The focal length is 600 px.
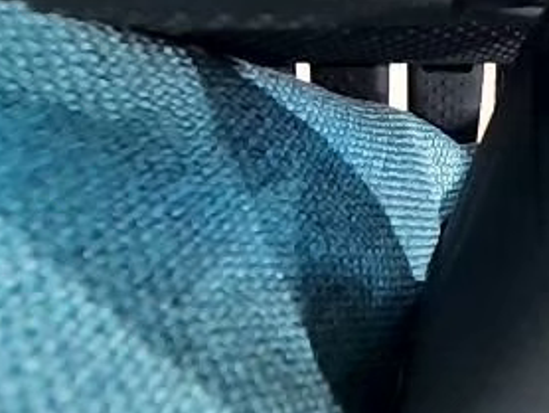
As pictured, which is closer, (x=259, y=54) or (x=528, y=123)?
(x=528, y=123)

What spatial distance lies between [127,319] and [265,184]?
21 millimetres

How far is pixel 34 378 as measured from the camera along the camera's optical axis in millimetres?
71

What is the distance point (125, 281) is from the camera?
2.95 inches

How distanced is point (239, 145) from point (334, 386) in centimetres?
3.2

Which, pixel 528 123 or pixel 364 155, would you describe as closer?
pixel 528 123

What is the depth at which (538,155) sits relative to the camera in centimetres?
5.8

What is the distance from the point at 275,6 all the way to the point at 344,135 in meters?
0.022

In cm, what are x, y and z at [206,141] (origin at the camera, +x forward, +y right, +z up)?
(8.0, -0.8, 0.8)

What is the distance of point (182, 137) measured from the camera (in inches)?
3.16

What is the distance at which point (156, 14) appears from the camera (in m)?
0.075

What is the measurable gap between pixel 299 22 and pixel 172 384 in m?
0.044

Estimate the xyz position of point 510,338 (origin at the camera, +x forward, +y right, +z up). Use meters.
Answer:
(0.065, 0.026, -0.015)

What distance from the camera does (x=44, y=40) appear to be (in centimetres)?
8.0

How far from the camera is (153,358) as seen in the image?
0.244 ft

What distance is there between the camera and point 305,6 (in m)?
0.072
